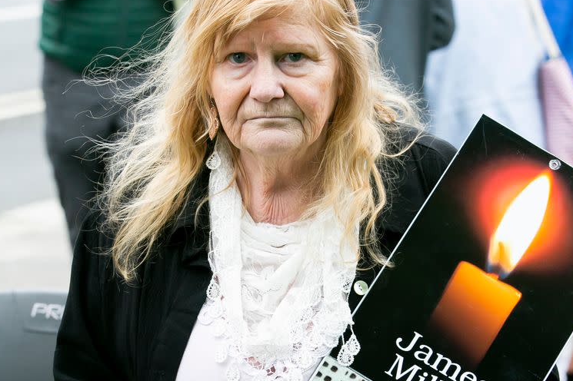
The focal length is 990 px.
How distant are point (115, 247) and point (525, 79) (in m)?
1.65

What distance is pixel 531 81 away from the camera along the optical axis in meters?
3.26

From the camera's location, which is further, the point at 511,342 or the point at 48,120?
the point at 48,120

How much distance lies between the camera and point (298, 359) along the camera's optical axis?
2002mm

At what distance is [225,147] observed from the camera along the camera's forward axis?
2.23 metres

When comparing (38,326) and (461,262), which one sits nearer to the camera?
(461,262)

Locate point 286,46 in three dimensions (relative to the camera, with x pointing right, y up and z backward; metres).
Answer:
(0.00, 0.29, -1.96)

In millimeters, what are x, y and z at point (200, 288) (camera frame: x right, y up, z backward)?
(-185, -211, -2127)

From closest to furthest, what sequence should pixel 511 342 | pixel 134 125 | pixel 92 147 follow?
1. pixel 511 342
2. pixel 134 125
3. pixel 92 147

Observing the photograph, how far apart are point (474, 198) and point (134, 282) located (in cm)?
76

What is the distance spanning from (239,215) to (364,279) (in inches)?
12.4

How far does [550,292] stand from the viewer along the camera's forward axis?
189 centimetres

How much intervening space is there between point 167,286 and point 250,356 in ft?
0.88

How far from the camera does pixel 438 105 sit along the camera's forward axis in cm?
330

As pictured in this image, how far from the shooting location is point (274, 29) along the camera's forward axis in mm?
1952

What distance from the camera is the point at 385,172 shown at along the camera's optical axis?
7.13 ft

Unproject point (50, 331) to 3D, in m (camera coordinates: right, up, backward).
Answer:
(-0.57, -0.34, -2.41)

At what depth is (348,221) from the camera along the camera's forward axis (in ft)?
6.81

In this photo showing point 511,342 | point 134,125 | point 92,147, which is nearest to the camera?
point 511,342

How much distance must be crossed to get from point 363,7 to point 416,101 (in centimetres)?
52

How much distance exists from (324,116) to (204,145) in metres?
0.33

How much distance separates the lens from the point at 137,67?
3.37 m
